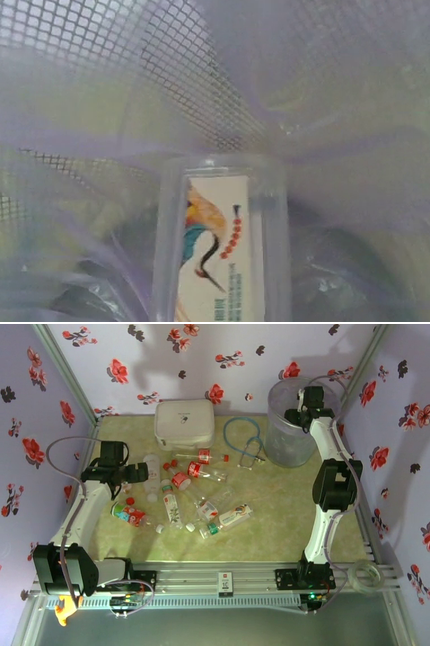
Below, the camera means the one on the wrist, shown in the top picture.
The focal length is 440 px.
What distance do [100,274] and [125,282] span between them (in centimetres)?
1.7

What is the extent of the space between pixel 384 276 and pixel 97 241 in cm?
17.9

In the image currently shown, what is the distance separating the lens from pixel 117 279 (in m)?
0.265

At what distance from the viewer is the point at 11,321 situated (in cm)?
25.8

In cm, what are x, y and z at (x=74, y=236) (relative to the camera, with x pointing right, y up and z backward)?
(-8.9, -4.8, -27.9)

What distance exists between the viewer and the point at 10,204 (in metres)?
0.289

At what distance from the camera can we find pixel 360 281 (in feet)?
0.854

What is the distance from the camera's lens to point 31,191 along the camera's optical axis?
291 mm

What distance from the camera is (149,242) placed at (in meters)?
0.272

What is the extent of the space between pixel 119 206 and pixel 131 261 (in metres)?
0.037

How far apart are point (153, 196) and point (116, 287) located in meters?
0.061

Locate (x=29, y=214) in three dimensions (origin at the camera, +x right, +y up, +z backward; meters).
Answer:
(-0.120, -0.035, -0.288)

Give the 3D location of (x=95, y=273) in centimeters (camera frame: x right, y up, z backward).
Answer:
(-7.3, -6.9, -26.8)

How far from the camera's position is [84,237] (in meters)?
0.278

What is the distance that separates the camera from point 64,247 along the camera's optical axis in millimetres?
277

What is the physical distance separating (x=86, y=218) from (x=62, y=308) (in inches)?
2.24

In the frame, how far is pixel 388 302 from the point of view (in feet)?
0.833
